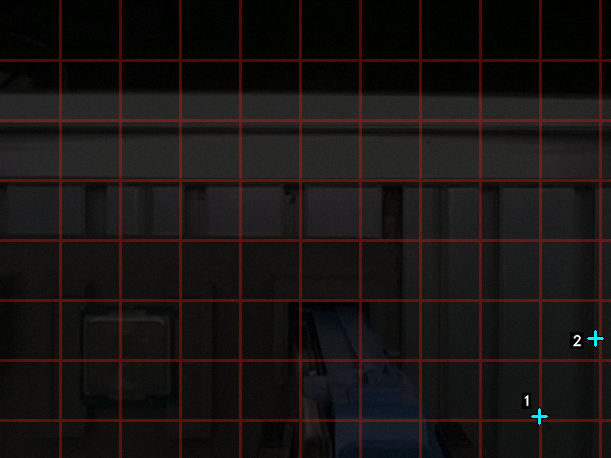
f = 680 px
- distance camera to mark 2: 278 mm
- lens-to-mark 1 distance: 280 mm
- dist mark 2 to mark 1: 39 mm
